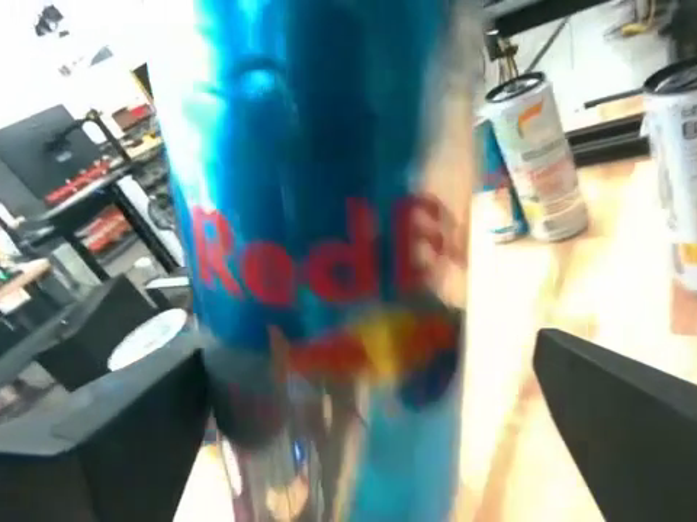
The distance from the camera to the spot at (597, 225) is 0.46 metres.
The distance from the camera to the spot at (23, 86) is 4.00 metres.
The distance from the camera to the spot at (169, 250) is 3.50 metres.
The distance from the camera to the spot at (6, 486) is 0.05 metres.
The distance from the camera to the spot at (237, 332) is 0.08 metres.
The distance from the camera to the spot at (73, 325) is 2.15 metres.
